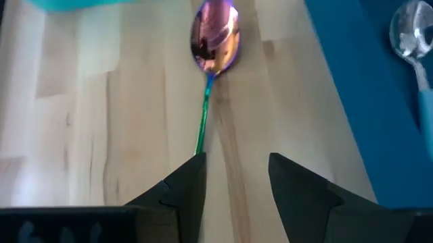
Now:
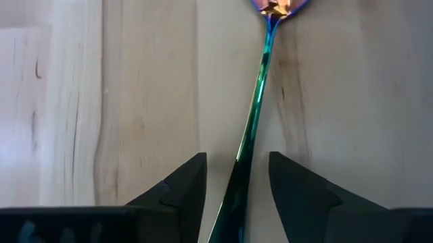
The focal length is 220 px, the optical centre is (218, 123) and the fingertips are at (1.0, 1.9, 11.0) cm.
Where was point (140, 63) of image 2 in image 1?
[131, 110]
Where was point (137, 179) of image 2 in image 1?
[130, 185]
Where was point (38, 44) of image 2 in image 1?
[68, 104]
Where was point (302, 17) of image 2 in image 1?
[230, 71]
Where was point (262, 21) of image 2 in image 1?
[206, 77]
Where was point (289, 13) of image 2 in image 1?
[221, 70]
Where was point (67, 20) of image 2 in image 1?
[85, 87]
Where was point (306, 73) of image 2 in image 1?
[235, 106]
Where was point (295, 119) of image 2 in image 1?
[230, 140]
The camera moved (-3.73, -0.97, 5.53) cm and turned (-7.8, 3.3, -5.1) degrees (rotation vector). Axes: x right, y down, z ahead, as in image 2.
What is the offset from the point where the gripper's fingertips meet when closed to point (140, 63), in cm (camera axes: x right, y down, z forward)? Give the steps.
Same point in image 1: (131, 110)
Lens distortion: small
With the camera's turn undone = (131, 110) rotated by (7.8, -3.3, 5.1) degrees = (117, 70)
Shift in x = 117 - 140 = -23 px
Pixels from centre = 117 - 218 = -101 px
Depth = (focal length * move right - pixels from centre * move ahead) / shift = (220 * (-3.73) - (-101) * 5.53) / (-23) = (-820.6 - (-558.53)) / (-23) = -262.07 / (-23) = 11.4 cm
Right of the camera = (x - centre x) * depth / focal length = (140 - 218) * 11.4 / 220 = -4.0 cm
Down from the camera = (y - centre y) * depth / focal length = (63 - 123) * 11.4 / 220 = -3.1 cm
Offset = (right, down, depth) - fingertips = (-4.0, -3.1, 11.4) - (1.0, 1.9, 11.0) = (-5.0, -5.0, 0.4) cm
Between the fingers? no
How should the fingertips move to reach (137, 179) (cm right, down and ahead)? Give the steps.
Same point in image 1: (130, 185)
Lens distortion: small
With the camera's turn undone = (130, 185) rotated by (7.8, -3.3, 5.1) degrees = (114, 146)
Shift in y = 146 - 179 = -33 px
Pixels from centre = 146 - 123 = 23 px
Depth = (focal length * move down - pixels from centre * move ahead) / shift = (220 * (-0.97) - 23 * 5.53) / (-33) = (-213.4 - 127.19) / (-33) = -340.59 / (-33) = 10.3 cm
Right of the camera = (x - centre x) * depth / focal length = (137 - 218) * 10.3 / 220 = -3.8 cm
Down from the camera = (y - centre y) * depth / focal length = (179 - 123) * 10.3 / 220 = 2.6 cm
Offset = (right, down, depth) - fingertips = (-3.8, 2.6, 10.3) - (1.0, 1.9, 11.0) = (-4.8, 0.7, -0.7) cm
Between the fingers? maybe
